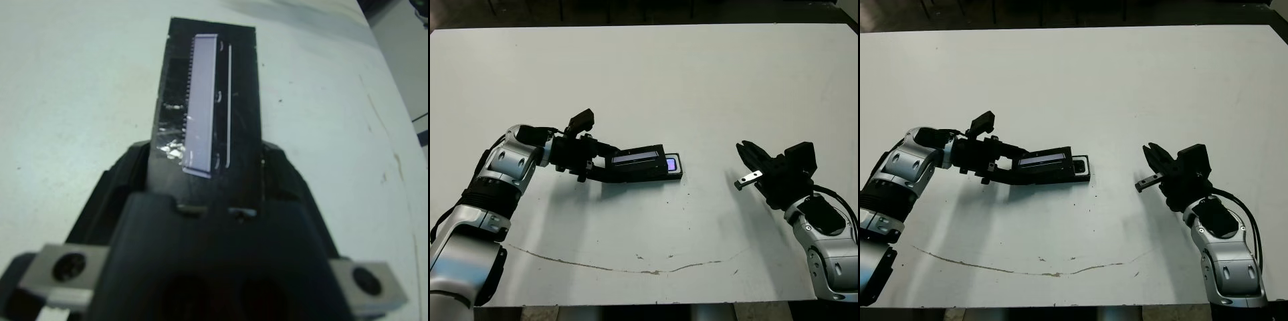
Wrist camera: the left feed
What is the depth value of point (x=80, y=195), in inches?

5

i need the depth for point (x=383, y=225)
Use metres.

0.15

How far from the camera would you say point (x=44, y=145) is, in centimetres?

13

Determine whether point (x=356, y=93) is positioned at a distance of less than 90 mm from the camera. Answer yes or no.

no

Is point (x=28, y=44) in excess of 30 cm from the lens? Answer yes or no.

no

